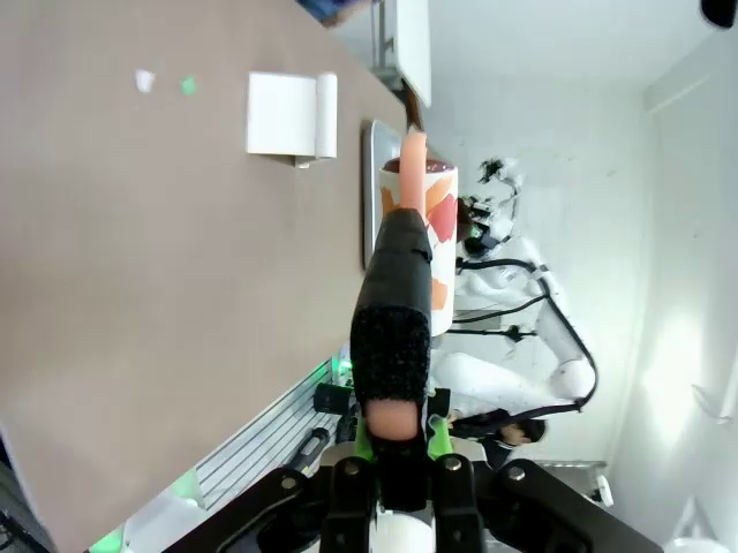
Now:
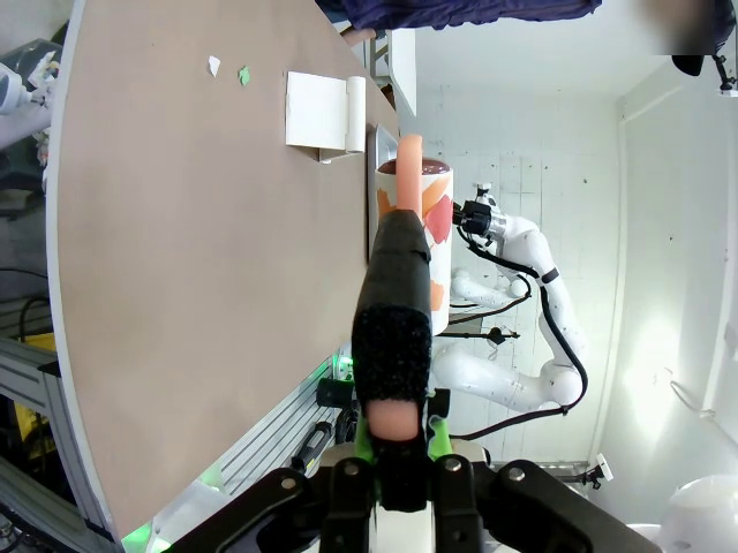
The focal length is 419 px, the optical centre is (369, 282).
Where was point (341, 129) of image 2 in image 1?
[311, 134]
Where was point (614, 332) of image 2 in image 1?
[636, 330]
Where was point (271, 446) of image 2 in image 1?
[260, 454]
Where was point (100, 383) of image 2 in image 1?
[26, 421]
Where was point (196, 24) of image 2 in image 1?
[124, 38]
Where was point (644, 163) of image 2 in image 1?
[669, 157]
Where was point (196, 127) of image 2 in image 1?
[126, 148]
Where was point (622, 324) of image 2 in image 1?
[644, 322]
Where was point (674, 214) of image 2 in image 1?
[698, 212]
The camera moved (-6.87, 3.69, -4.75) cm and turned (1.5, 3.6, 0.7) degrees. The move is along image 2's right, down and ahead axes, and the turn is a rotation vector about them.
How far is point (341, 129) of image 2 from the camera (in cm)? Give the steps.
Same point in image 1: (311, 134)
Lens distortion: too large to triangulate
Estimated depth ≈ 54.3 cm
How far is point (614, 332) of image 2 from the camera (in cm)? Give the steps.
Same point in image 1: (636, 330)
Lens distortion: too large to triangulate
Estimated depth ≈ 375.4 cm
